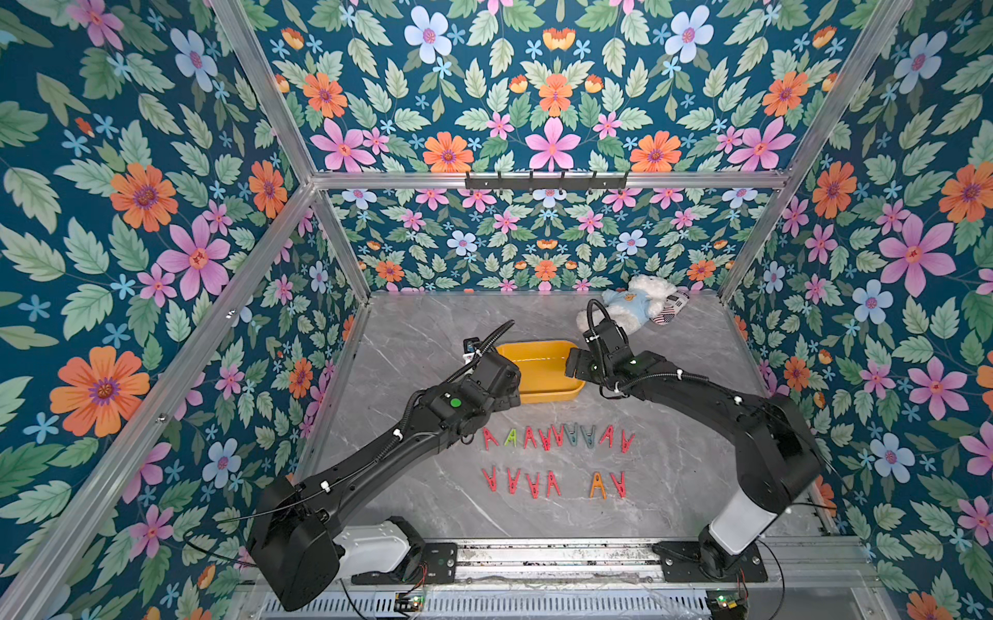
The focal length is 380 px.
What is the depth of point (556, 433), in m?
0.92
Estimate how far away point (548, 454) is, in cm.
89.7
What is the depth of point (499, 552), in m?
0.77
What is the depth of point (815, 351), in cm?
90.1
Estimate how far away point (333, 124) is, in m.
0.86
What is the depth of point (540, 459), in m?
0.89
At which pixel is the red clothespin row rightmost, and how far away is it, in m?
(626, 444), 0.901 m
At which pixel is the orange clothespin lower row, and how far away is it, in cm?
(597, 482), 84.3 cm
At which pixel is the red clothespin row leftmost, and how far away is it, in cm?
(487, 434), 91.9 cm
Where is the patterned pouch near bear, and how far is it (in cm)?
(674, 303), 115.5 cm
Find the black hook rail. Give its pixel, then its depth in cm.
(500, 183), 94.1 cm
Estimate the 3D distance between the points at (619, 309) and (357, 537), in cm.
83.2
